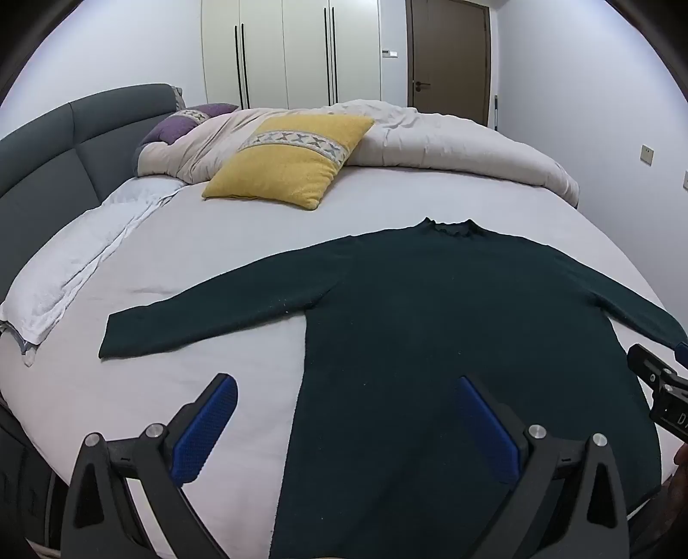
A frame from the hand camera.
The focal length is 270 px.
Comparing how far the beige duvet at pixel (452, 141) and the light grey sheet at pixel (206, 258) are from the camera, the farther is the beige duvet.
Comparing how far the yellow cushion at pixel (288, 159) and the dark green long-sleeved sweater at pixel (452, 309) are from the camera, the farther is the yellow cushion.
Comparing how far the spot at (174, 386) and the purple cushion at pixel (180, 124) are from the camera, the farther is the purple cushion at pixel (180, 124).
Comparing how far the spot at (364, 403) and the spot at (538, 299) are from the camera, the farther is the spot at (538, 299).
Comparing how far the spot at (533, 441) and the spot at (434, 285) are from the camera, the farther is the spot at (434, 285).
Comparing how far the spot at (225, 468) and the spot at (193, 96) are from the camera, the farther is the spot at (193, 96).
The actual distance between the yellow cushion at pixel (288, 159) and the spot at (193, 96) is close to 247.0 cm.
